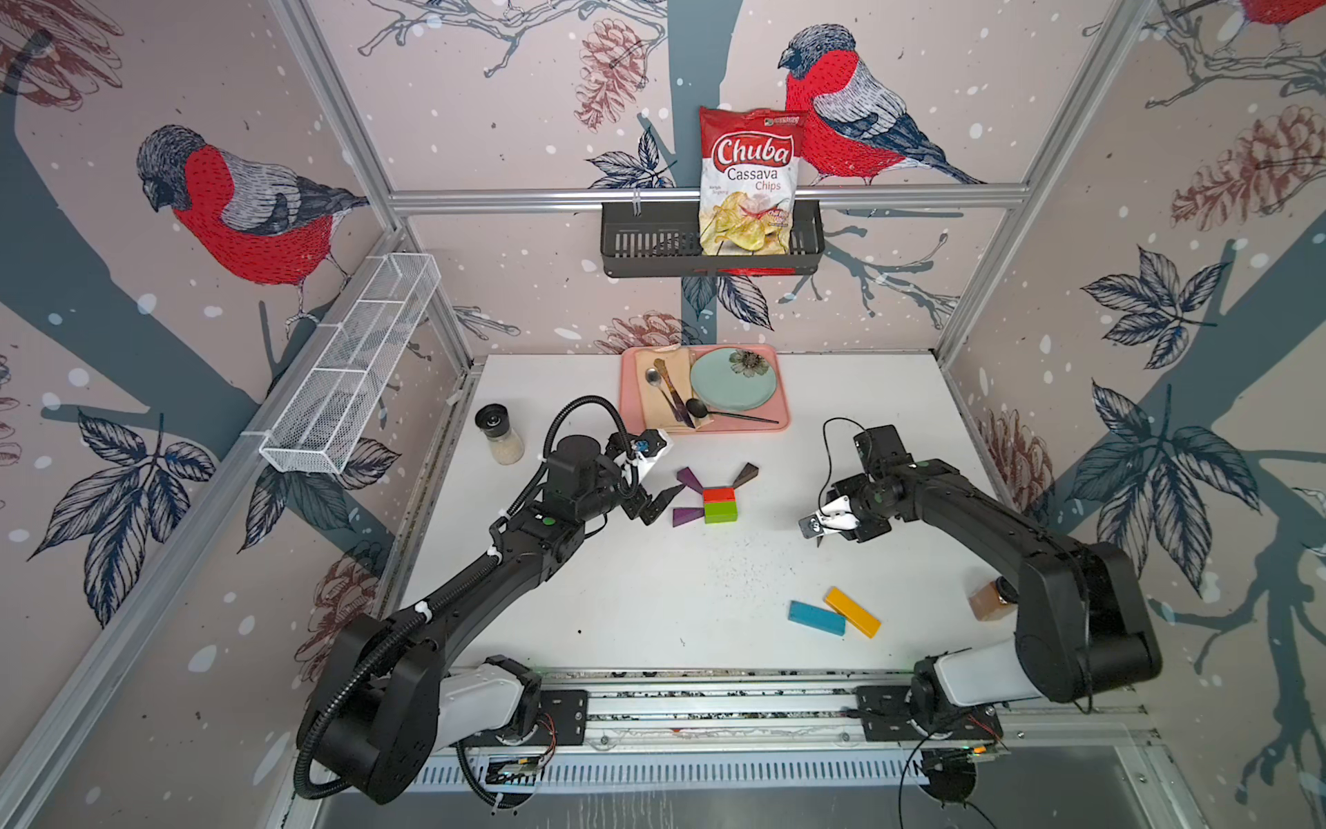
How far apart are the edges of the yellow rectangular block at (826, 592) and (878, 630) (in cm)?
9.6
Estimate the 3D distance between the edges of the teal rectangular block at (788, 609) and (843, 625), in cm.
9.3
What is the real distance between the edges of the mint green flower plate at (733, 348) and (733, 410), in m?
0.17
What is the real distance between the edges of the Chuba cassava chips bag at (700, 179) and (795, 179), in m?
0.16
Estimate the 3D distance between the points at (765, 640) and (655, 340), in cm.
71.4
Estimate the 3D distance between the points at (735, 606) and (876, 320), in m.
0.75
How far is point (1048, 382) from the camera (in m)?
0.93
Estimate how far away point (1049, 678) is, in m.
0.45
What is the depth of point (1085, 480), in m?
0.85
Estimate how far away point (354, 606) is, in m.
0.86
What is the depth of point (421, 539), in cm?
95.1
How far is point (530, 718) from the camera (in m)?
0.68
